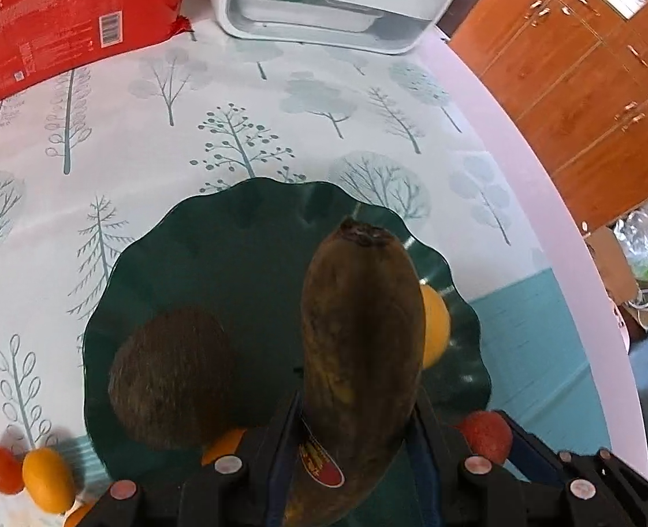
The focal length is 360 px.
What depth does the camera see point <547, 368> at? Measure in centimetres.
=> approx. 26.3 centimetres
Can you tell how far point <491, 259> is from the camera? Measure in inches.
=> approx. 11.4 inches
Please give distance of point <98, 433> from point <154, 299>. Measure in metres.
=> approx. 0.078 metres
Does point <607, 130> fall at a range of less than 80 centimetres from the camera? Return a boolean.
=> false
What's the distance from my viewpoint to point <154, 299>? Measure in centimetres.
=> approx. 17.9 centimetres
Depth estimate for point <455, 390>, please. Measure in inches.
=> approx. 8.1 inches
